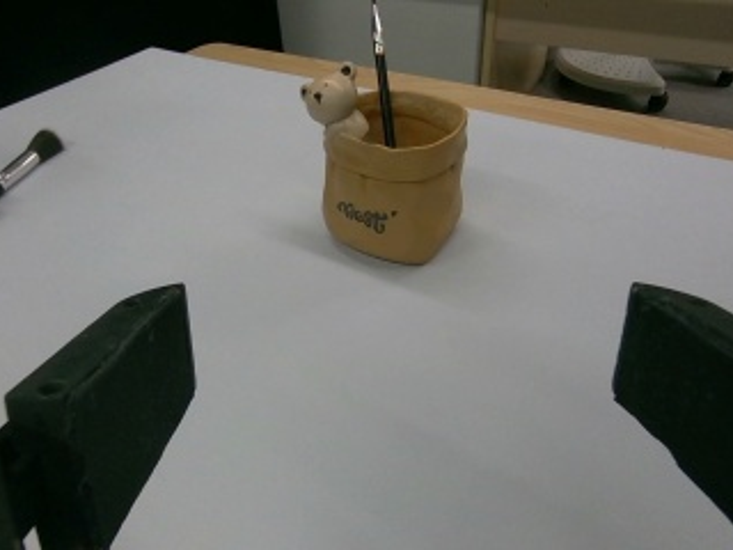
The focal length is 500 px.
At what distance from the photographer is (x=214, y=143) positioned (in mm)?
430

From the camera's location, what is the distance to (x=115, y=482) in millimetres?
66

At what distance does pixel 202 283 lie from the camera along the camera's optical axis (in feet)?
0.970

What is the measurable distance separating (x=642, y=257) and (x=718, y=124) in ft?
5.522

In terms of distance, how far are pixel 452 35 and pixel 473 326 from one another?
1.428 metres

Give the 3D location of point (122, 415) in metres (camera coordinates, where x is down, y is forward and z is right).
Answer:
(0.019, 0.068, -0.033)

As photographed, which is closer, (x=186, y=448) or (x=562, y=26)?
(x=186, y=448)

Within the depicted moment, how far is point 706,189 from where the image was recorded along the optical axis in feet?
1.085

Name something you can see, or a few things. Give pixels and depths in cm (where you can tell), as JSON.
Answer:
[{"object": "thin brush", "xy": [379, 69]}, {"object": "tan fabric cup", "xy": [395, 186], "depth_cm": 25.7}]

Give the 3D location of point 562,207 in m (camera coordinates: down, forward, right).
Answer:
(-0.044, 0.326, 0.128)

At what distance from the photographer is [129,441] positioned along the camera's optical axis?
2.73 inches

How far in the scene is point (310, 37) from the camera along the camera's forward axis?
1.709 m

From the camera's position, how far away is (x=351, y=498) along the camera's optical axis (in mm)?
194

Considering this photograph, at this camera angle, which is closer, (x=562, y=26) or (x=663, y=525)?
(x=663, y=525)

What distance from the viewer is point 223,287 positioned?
29.1cm

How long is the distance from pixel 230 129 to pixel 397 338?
0.290 meters

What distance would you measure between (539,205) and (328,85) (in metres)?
0.163

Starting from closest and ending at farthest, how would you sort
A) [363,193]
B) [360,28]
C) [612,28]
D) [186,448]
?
[186,448] → [363,193] → [612,28] → [360,28]
